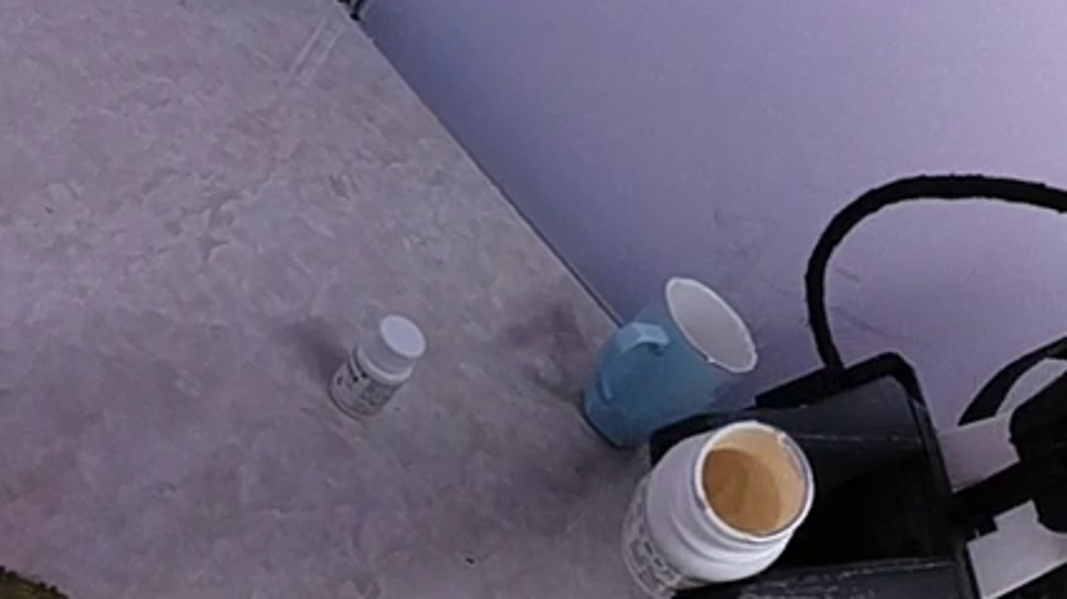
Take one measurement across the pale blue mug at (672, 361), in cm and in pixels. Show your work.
Physical size ≈ 12.9 cm
Endpoints: (598, 432), (729, 308)
Size in the image = sqrt((729 - 598)^2 + (432 - 308)^2) = 180 px
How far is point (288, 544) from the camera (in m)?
0.397
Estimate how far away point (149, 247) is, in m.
0.471
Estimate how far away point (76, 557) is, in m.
0.317
